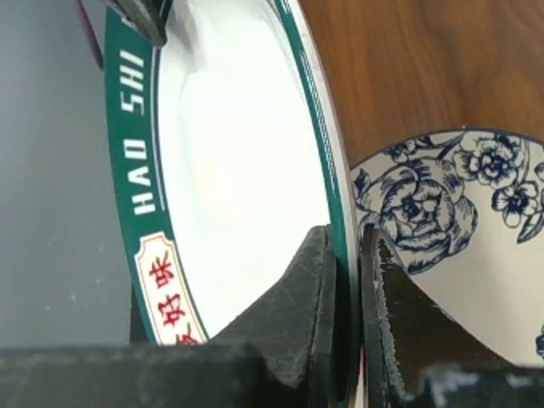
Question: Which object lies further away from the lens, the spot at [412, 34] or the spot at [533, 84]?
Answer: spot at [412, 34]

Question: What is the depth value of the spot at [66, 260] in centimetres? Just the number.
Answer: 54.1

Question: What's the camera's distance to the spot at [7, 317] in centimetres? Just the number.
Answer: 57.1

